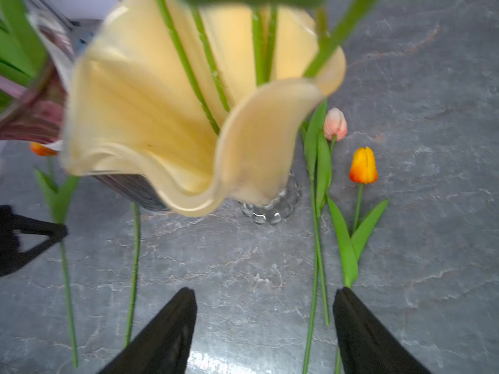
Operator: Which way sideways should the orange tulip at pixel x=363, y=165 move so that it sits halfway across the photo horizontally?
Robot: Left.
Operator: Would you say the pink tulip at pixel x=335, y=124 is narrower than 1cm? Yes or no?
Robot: No.
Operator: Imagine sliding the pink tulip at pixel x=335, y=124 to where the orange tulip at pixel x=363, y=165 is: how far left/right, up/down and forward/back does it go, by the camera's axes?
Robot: Right: 2.5cm, down: 5.5cm, back: 2.8cm.
